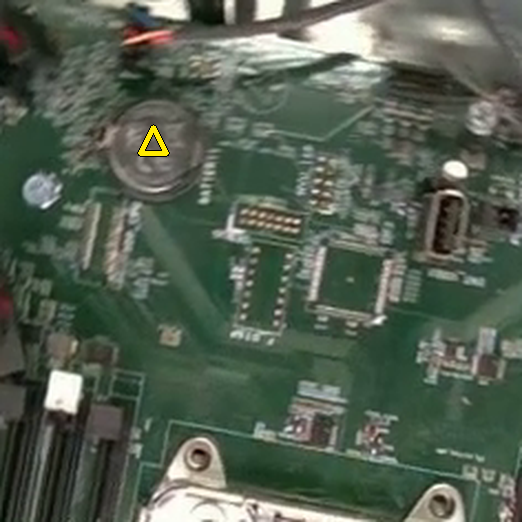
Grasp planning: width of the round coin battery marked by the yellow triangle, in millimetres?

22 millimeters

